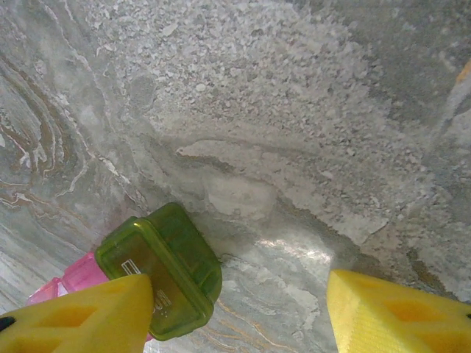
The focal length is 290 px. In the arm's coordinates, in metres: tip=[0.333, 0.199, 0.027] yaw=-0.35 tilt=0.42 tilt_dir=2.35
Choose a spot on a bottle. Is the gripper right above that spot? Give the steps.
Bottle: pixel (160, 245)
Spot straight below the gripper: (253, 263)
Offset right in the picture: about -0.024 m
Offset up in the picture: about 0.014 m
Picture right, in the arm's axes = (cos(yaw), sin(yaw)) = (cos(-0.35), sin(-0.35)) = (0.939, -0.343)
Picture up, in the arm's axes = (-sin(yaw), cos(yaw)) = (0.343, 0.939)
Move = offset right * picture right + offset up * picture up = -0.024 * (0.939, -0.343) + 0.014 * (0.343, 0.939) = (-0.018, 0.021) m
Target = tip + move = (0.333, 0.199) + (-0.018, 0.021) = (0.315, 0.220) m
Distance to move = sqrt((-0.018)^2 + 0.021^2) = 0.028 m
Lined up (within 0.02 m)? 0.028 >= 0.02, so no
